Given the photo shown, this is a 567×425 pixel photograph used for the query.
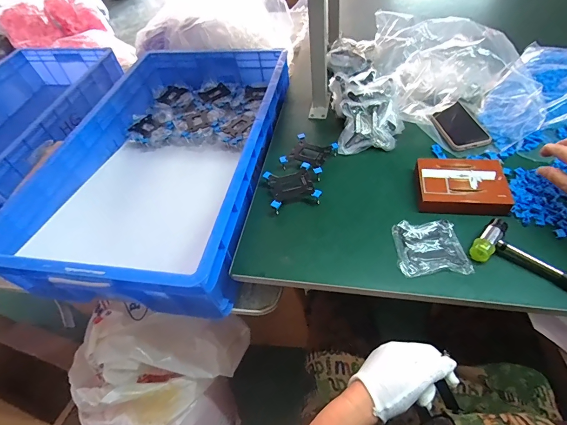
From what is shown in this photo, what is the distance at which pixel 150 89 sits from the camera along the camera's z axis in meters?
0.896

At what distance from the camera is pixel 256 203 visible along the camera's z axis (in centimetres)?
59.8

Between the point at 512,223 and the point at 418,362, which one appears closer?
the point at 418,362

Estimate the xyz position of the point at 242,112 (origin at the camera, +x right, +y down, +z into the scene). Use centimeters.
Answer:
(-9.9, -24.5, 81.3)

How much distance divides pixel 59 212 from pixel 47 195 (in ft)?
0.127

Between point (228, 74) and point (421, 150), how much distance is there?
1.785ft

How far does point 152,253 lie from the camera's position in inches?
29.74

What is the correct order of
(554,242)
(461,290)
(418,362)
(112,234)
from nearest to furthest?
(418,362)
(461,290)
(554,242)
(112,234)

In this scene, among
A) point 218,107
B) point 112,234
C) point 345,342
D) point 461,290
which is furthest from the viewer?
point 218,107

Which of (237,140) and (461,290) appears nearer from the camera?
(461,290)

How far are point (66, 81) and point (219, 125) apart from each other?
0.966 m

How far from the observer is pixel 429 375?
1.204ft

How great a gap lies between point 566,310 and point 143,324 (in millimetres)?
770

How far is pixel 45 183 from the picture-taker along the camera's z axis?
0.675 m

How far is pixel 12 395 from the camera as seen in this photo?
107.7cm

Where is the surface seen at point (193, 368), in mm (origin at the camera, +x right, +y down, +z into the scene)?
(-204, 359, 770)

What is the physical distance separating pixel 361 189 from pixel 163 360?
56.3 cm

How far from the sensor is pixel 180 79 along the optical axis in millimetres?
928

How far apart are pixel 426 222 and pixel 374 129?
0.716 feet

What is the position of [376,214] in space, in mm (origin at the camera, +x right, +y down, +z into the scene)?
(161, 3, 553)

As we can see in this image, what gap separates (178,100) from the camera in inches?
34.74

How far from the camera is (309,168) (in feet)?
1.993

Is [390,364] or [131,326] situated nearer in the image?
[390,364]
